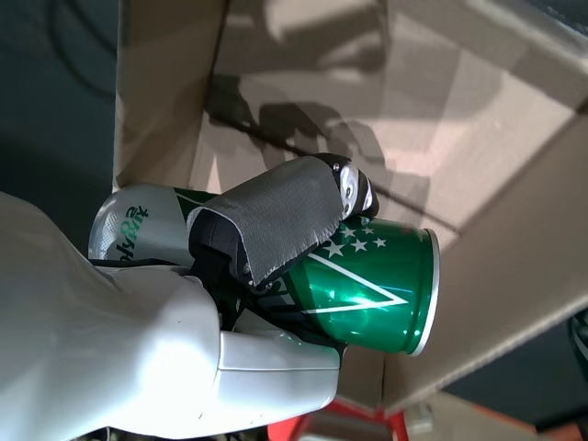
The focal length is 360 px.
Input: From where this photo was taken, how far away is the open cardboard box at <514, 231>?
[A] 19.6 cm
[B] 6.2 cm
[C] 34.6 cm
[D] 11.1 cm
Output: [A]
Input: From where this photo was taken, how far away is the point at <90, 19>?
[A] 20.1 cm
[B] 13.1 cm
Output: [A]
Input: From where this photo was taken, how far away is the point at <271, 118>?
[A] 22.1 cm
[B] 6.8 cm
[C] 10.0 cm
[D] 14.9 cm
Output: [A]
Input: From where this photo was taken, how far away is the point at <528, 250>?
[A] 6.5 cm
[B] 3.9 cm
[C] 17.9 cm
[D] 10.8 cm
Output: [C]
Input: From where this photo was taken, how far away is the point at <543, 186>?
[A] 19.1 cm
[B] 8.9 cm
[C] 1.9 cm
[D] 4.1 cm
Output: [A]
